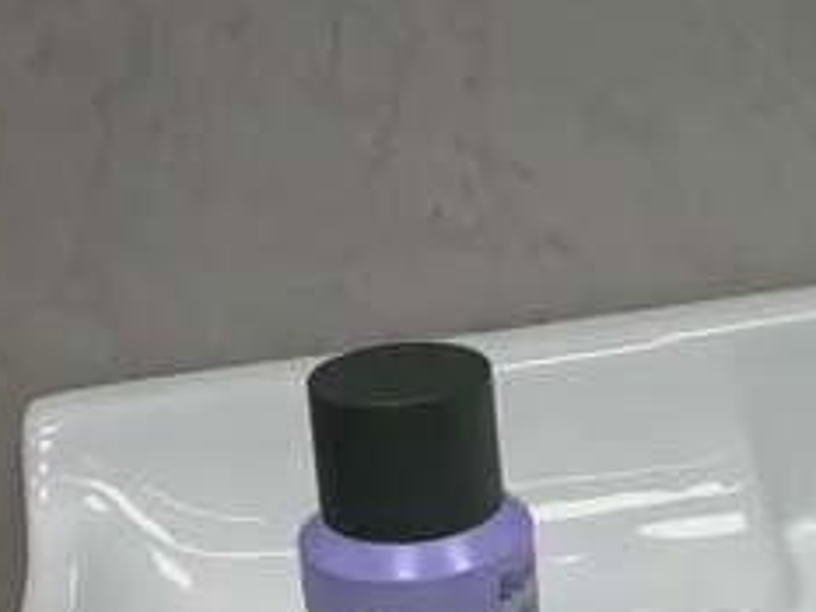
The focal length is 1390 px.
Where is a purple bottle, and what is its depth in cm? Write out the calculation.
Location: (418, 550)
Edge pixels: (306, 600), (533, 584)
Apparent size = √((533 - 306)² + (600 - 584)²) = 228 px
True size ≈ 4.1 cm
Distance = focal length · true size / apparent size = 1390 · 4.1 / 228 = 25.0 cm
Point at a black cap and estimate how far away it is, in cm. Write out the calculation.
Location: (400, 410)
Edge pixels: (317, 451), (495, 433)
Apparent size = √((495 - 317)² + (451 - 433)²) = 179 px
True size ≈ 3.1 cm
Distance = focal length · true size / apparent size = 1390 · 3.1 / 179 = 24.1 cm
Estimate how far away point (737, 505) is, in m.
0.40
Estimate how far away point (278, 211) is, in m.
0.41
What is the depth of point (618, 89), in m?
0.41
